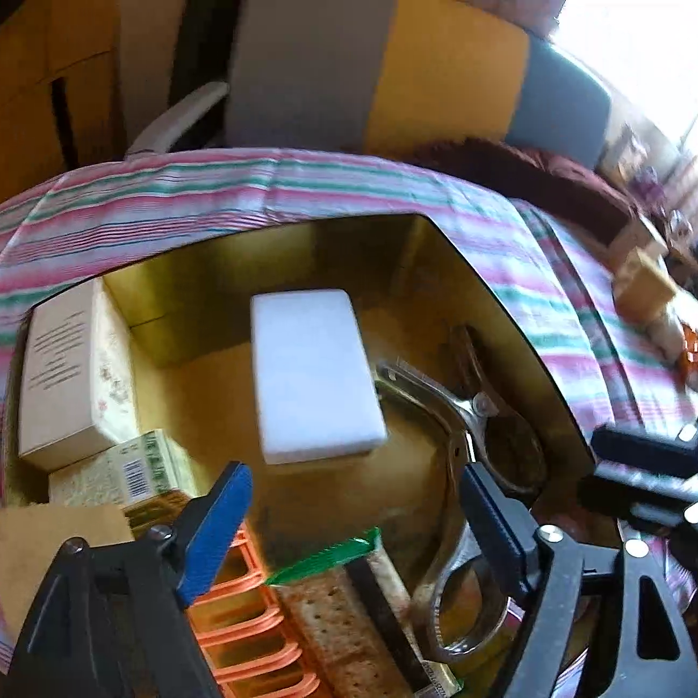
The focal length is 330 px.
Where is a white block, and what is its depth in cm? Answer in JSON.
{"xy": [318, 405], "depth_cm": 15.6}
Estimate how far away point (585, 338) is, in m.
0.258
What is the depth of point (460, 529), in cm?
13.2
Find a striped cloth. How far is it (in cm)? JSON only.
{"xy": [88, 221], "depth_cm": 22.4}
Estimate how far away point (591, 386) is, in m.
0.226
